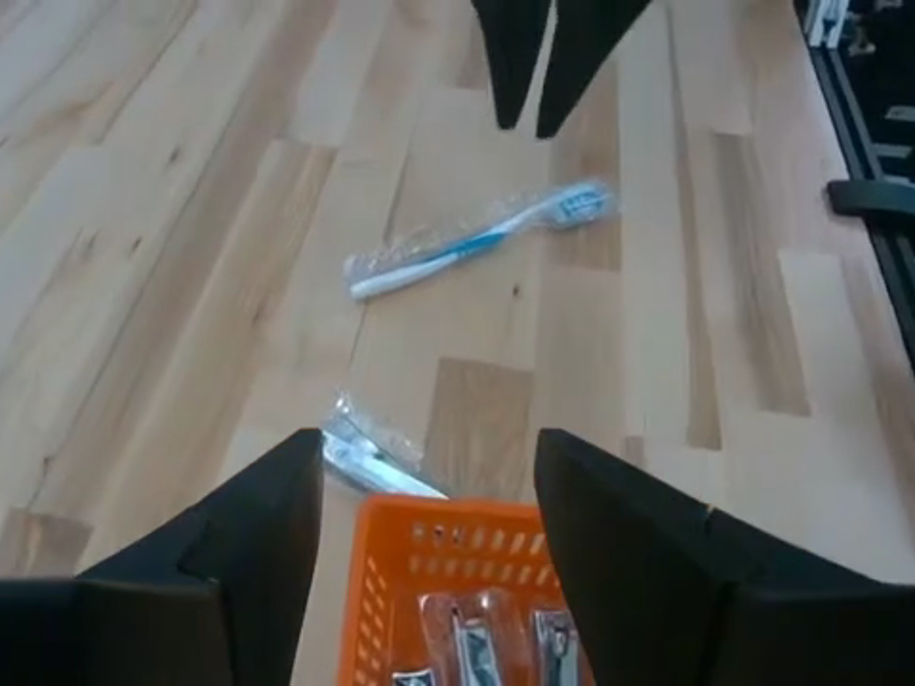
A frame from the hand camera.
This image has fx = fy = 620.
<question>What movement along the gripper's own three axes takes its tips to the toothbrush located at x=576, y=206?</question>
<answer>0.105 m to the right, 0.009 m up and 0.283 m forward</answer>
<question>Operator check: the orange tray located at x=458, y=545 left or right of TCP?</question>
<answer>Right</answer>
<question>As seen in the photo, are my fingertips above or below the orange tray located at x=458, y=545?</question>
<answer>Above</answer>
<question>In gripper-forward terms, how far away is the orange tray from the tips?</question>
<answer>0.091 m</answer>
